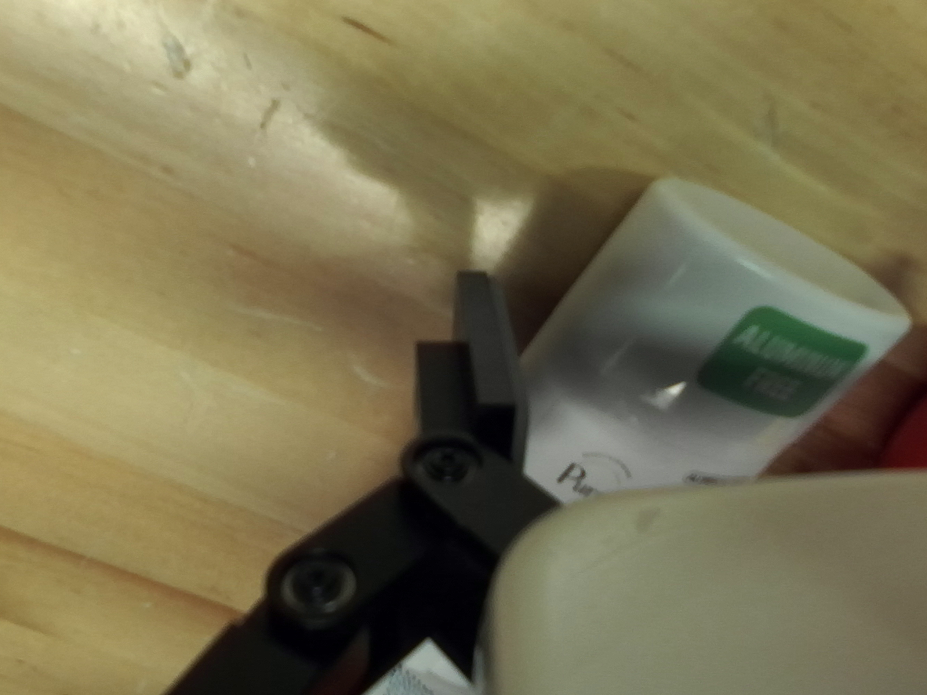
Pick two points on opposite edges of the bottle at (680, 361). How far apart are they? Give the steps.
Physical size ≈ 4.9 cm
Endpoints: (577, 281), (787, 443)
Size in pixels = sqrt((787 - 577)^2 + (443 - 281)^2) = 265 px
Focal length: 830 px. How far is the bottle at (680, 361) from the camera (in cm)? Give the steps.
Depth = focal length * physical size / size in pixels = 830 * 4.9 / 265 = 15.3 cm
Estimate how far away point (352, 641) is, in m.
0.092
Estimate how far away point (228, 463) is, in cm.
19.1
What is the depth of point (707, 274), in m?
0.138
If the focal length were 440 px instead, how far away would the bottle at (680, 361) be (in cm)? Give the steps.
Depth = focal length * physical size / size in pixels = 440 * 4.9 / 265 = 8.1 cm
